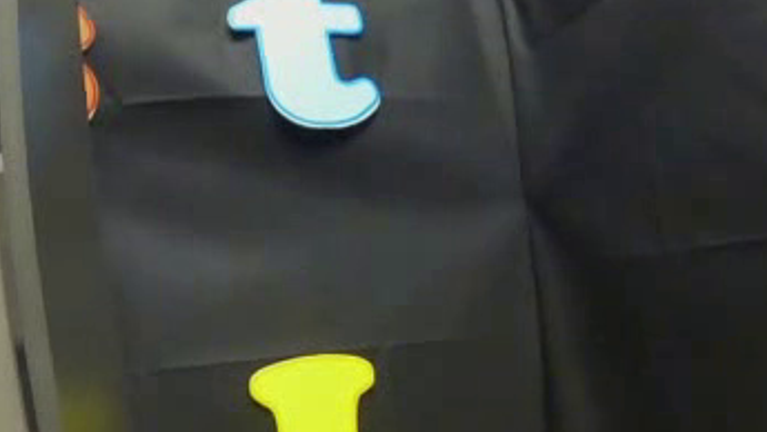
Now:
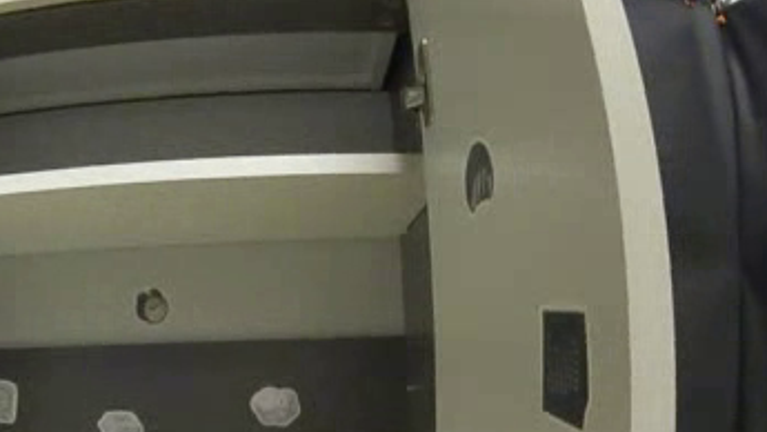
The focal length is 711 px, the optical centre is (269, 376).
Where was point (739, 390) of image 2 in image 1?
[539, 339]
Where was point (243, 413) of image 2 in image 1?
out of view
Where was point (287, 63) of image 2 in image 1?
out of view
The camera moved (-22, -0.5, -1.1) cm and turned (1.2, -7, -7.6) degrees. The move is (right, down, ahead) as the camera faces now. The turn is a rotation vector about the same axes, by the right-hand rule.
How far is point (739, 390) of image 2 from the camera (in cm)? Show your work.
Same point in image 1: (539, 339)
Lens distortion: too large to triangulate
Estimated depth ~ 94.1 cm
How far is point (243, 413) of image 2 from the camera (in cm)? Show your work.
Same point in image 1: out of view, so can't triangulate
Estimated depth ~ 73.1 cm
